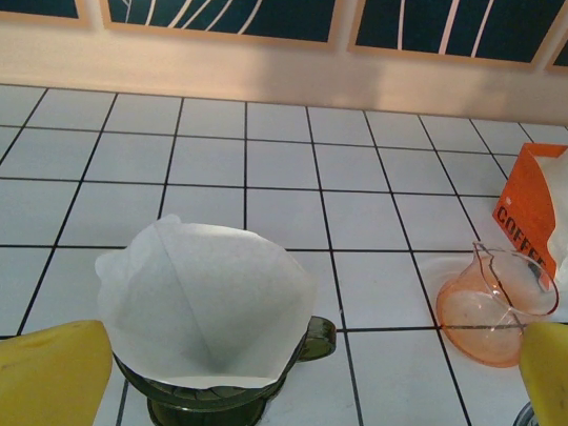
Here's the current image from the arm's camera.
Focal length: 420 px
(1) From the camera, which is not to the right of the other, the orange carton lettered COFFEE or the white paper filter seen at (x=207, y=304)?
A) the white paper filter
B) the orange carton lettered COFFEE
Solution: A)
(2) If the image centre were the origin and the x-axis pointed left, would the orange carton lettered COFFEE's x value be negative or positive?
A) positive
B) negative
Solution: B)
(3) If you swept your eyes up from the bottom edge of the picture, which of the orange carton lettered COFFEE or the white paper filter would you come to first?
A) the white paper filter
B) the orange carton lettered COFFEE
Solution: A)
